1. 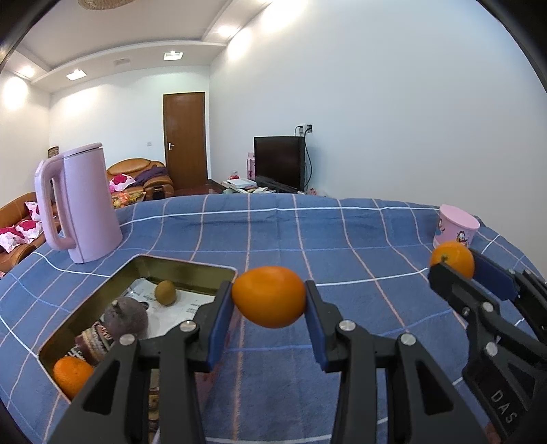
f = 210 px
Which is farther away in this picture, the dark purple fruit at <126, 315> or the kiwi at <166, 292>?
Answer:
The kiwi.
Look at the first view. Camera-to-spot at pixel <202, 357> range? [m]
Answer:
About 0.06 meters.
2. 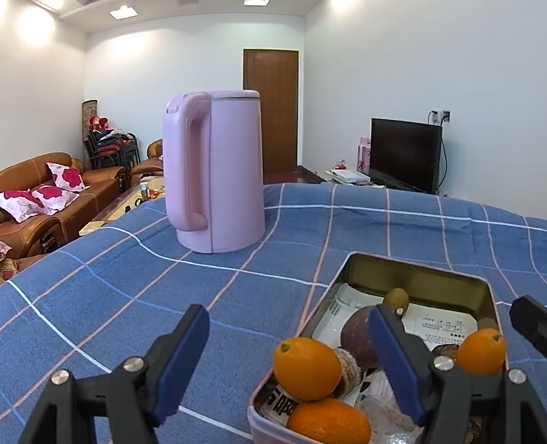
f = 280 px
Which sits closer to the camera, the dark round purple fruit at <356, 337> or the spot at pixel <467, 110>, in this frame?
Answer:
The dark round purple fruit at <356, 337>.
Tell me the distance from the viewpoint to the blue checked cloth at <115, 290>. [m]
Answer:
About 0.27 meters.
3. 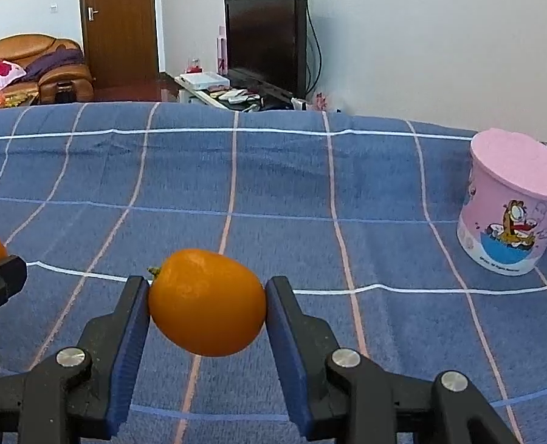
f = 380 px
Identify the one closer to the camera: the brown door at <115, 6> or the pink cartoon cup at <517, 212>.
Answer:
The pink cartoon cup.
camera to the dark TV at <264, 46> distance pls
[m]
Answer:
About 1.66 meters.
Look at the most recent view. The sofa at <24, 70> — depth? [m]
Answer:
About 2.70 meters.
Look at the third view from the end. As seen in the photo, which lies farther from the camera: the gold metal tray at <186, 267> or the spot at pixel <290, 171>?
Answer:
The spot at pixel <290, 171>.
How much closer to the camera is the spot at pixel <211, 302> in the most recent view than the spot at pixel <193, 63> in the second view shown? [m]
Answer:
3.50 meters.
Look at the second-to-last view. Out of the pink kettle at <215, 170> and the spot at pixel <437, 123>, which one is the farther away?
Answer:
The spot at pixel <437, 123>.
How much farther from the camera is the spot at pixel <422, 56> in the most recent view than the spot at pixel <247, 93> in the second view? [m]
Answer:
0.76 meters.
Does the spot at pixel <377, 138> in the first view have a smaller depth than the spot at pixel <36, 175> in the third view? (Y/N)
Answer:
N.
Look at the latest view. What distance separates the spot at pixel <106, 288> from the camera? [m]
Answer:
About 0.23 meters.
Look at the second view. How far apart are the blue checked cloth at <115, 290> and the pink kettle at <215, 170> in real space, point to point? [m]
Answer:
About 0.19 meters.
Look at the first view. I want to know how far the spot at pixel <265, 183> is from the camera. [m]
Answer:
About 2.05 meters.
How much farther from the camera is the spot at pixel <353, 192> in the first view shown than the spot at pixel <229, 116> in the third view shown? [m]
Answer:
1.00 meters.
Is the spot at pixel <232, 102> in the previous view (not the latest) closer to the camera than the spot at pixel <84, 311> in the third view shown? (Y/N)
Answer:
N.
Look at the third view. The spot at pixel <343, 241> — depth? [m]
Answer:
About 0.29 meters.
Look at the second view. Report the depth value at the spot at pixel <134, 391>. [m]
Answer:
About 0.06 meters.
